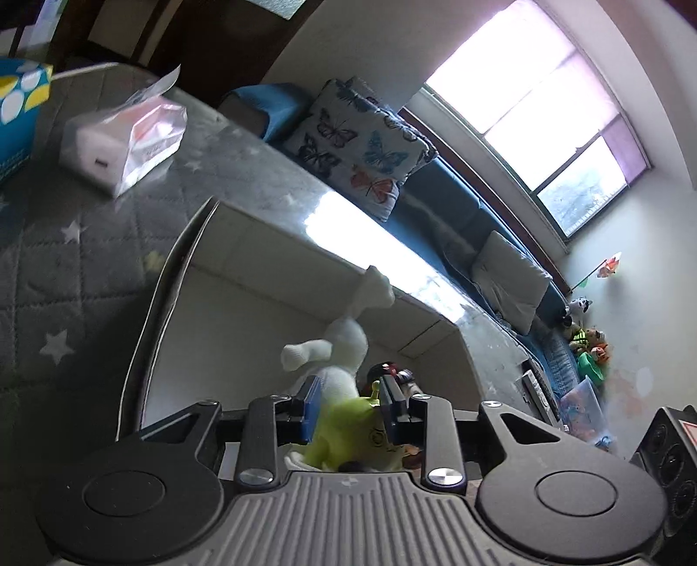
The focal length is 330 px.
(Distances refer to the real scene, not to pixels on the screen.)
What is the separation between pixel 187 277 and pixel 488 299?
73.29 inches

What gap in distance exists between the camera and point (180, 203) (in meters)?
0.271

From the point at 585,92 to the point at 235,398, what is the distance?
323.7 cm

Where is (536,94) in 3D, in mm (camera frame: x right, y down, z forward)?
(1535, -1750, 1932)

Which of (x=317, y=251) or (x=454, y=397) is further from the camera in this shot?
(x=454, y=397)

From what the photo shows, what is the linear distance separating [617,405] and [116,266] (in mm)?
2432

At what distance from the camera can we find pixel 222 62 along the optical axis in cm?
148.0

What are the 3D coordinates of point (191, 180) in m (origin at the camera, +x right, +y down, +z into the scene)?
(-0.173, -0.136, 0.301)

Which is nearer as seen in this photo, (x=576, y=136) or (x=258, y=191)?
(x=258, y=191)

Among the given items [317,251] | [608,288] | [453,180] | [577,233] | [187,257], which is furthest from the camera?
[577,233]

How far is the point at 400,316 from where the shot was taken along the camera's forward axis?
315mm

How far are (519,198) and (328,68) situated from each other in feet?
5.925

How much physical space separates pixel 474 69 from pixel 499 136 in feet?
2.028

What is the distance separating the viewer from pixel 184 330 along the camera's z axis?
7.91 inches

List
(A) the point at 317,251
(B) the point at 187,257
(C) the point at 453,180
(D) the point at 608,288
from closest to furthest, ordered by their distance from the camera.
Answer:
(B) the point at 187,257
(A) the point at 317,251
(C) the point at 453,180
(D) the point at 608,288

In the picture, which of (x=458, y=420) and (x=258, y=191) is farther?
(x=258, y=191)

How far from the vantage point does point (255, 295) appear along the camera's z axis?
0.265 m

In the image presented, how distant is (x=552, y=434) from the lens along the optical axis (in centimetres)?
7.1

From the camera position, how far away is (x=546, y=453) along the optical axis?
0.062m

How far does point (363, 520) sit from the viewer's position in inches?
1.96

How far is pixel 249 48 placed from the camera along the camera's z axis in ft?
4.664

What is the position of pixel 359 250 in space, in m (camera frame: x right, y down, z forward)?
(0.011, -0.075, 0.440)

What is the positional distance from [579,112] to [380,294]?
3.048 m
